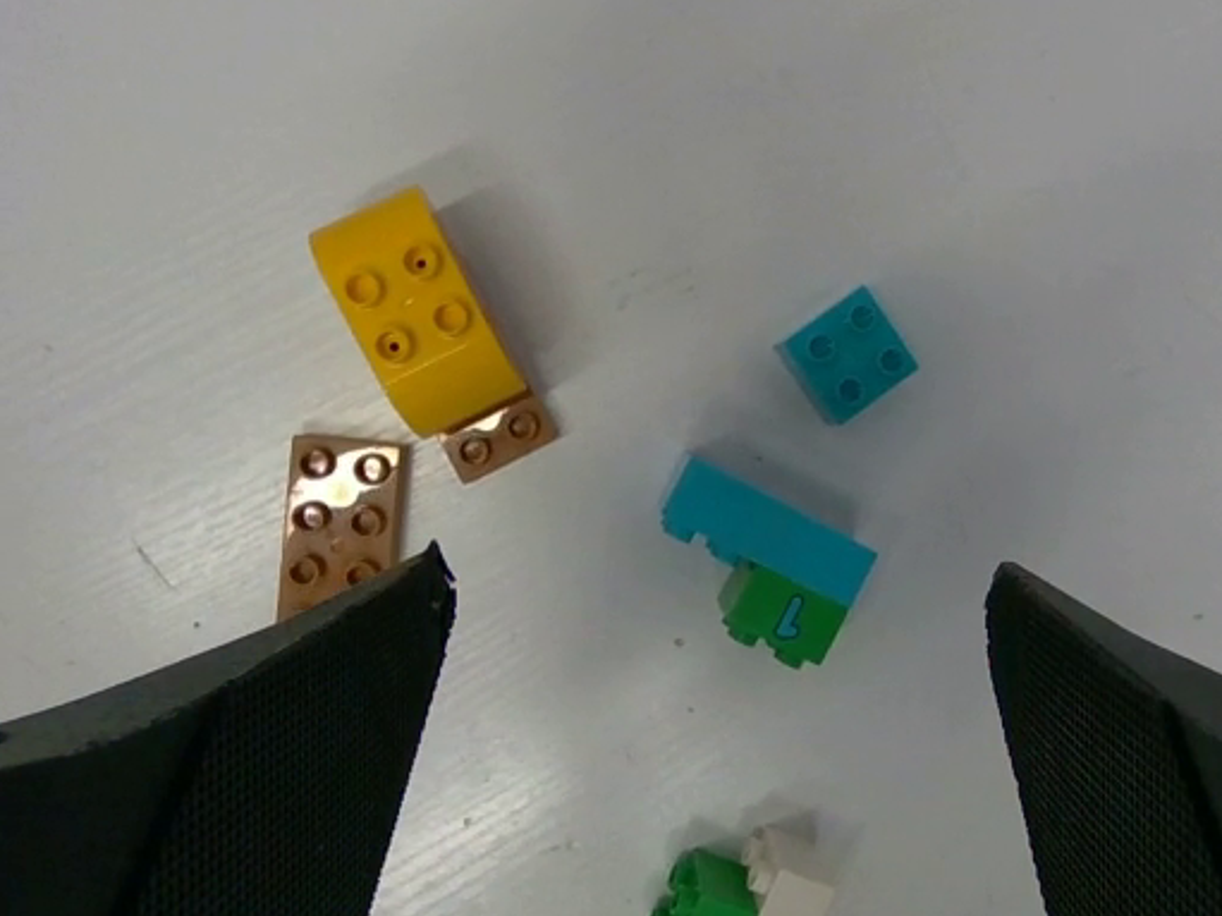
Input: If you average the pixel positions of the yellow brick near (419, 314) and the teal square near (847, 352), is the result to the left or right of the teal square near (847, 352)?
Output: left
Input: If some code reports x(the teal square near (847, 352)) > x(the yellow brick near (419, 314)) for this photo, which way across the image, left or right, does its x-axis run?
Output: right
